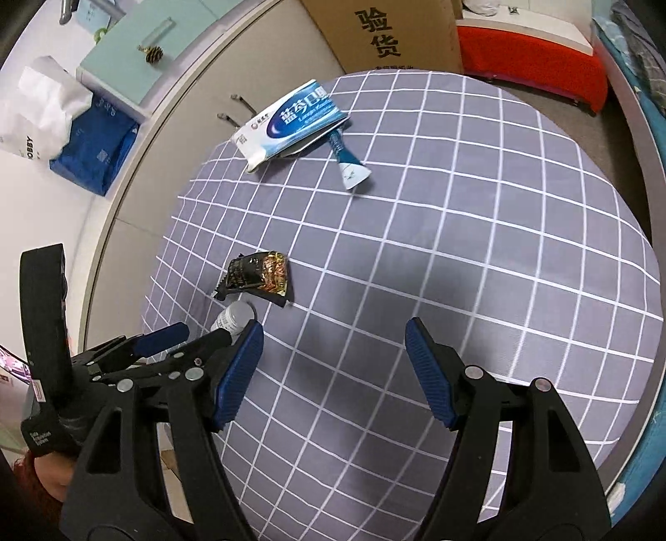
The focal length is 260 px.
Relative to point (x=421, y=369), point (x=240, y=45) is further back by 40 centimetres.
